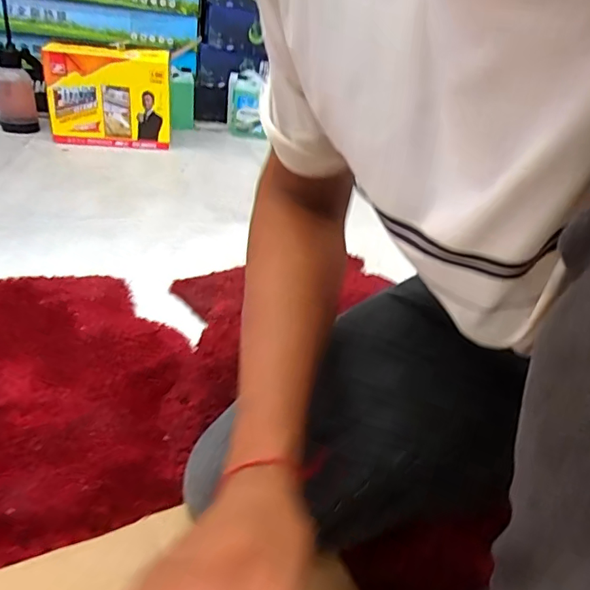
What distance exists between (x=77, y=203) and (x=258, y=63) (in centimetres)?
109.7

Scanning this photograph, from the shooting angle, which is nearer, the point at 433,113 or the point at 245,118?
the point at 433,113

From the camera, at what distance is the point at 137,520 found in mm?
498

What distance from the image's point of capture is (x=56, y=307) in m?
0.778

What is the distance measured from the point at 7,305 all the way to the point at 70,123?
103.7 cm

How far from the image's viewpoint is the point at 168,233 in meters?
1.117

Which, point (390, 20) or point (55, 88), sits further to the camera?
point (55, 88)

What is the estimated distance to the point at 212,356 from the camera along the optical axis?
0.663 meters

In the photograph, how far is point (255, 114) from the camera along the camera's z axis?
1.976m

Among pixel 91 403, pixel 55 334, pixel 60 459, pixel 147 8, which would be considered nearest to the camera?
pixel 60 459

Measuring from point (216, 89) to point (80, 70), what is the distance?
0.620 m

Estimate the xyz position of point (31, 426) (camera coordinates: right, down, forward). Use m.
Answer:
(-0.316, 0.158, 0.580)

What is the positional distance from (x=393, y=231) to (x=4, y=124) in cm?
171.0

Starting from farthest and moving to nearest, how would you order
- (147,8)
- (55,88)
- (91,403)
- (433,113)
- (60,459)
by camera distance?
(147,8) > (55,88) > (91,403) > (60,459) > (433,113)

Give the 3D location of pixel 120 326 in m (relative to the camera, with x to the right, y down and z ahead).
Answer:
(-0.277, 0.049, 0.767)

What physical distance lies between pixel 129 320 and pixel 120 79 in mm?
1103

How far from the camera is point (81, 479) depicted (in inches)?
20.80

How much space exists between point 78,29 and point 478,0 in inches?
73.75

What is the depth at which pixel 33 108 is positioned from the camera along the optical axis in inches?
64.46

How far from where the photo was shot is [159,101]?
5.254ft

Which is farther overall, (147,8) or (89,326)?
(147,8)

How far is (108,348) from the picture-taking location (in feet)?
2.343

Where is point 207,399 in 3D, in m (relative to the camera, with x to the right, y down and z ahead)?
(-0.109, 0.130, 0.600)
